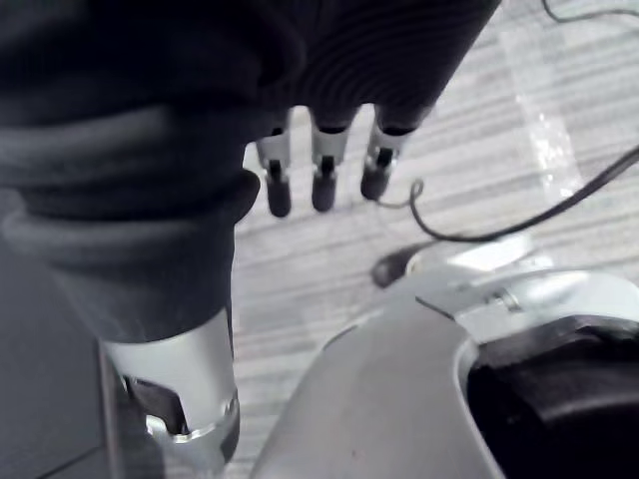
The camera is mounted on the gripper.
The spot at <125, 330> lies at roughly six centimetres from the camera.
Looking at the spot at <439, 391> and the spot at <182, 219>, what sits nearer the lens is the spot at <182, 219>.
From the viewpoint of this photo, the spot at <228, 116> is five centimetres away.
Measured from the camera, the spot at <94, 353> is forty-three centimetres away.
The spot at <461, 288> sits seventeen centimetres from the camera.
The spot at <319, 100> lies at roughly eight centimetres from the camera.
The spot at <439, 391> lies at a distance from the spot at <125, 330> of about nine centimetres.
